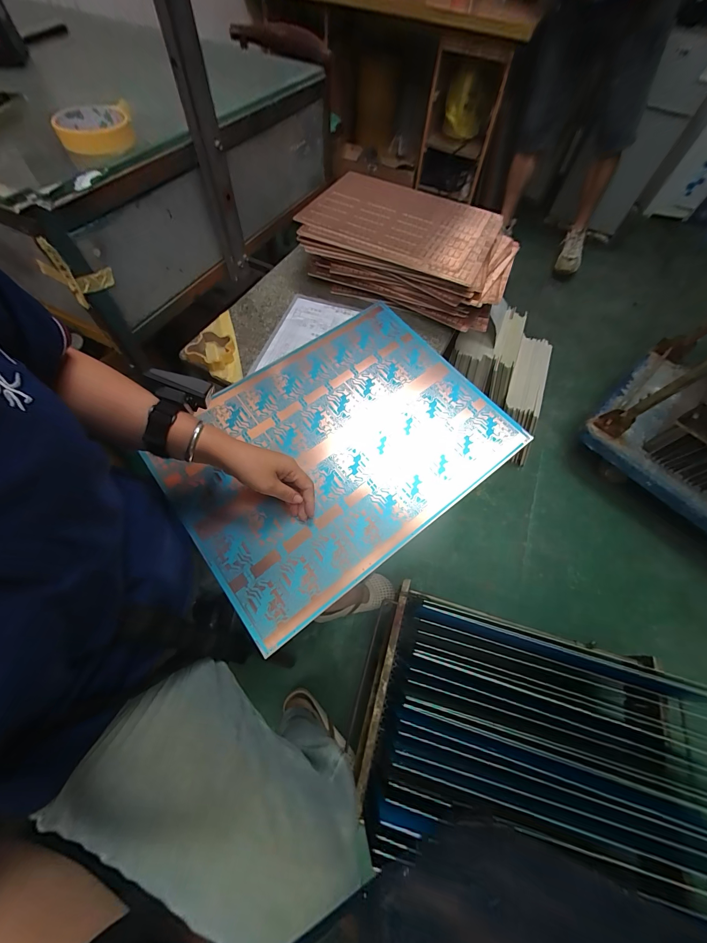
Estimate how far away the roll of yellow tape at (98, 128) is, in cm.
41.2
